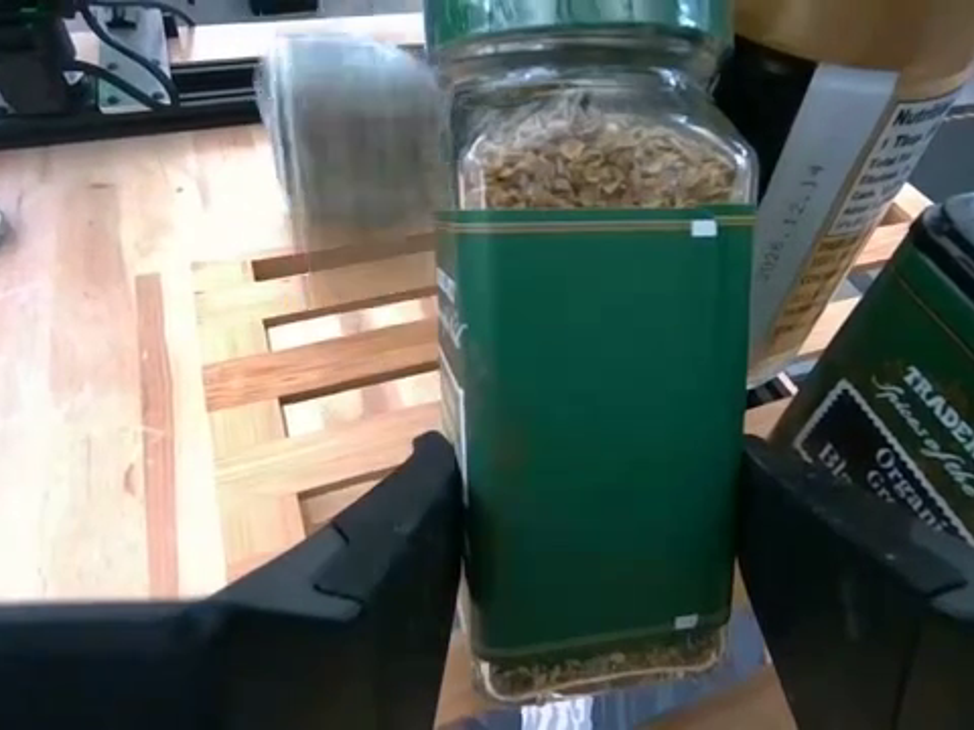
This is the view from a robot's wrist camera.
Prompt: What's the straight-line gap from fingertip to the green-lidded jar seen at x=597, y=224?
[A] 4.5 cm [B] 2.3 cm [C] 0.6 cm [D] 1.1 cm
Response: A

Prompt: What's the straight-line gap from fingertip to the green label seen at x=591, y=297?
[A] 2.4 cm [B] 3.8 cm [C] 9.2 cm [D] 5.9 cm
Response: B

